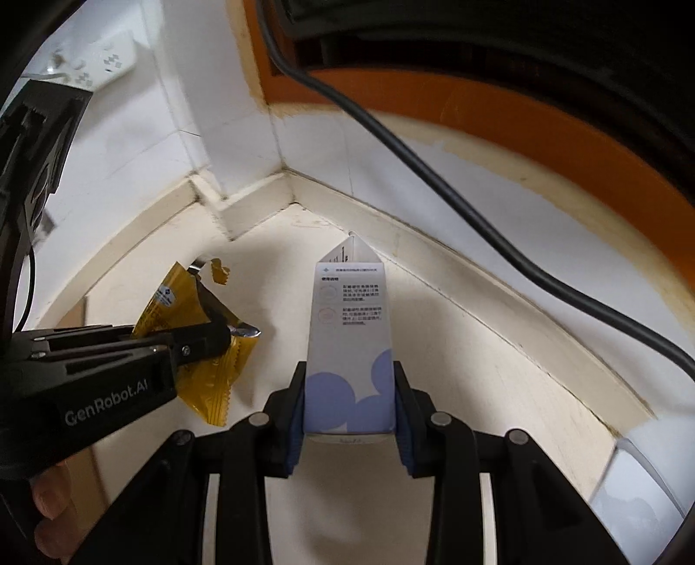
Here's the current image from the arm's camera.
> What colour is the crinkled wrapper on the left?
Golden yellow
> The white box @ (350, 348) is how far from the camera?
It's about 10.8 centimetres away.
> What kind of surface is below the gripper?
A plain cream-coloured surface
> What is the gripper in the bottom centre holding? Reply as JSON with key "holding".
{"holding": "white carton with purple circles"}
